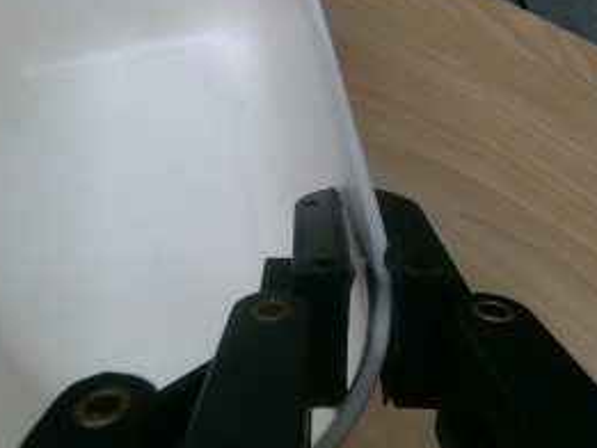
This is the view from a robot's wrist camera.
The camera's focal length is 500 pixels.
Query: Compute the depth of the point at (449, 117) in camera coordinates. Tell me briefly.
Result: Looks like 26.7 centimeters.
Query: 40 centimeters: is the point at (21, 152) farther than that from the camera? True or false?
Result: false
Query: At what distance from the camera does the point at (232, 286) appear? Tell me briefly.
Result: Close to 22.0 centimeters.
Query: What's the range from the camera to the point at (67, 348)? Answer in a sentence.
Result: The camera is 21.9 centimeters from the point at (67, 348).
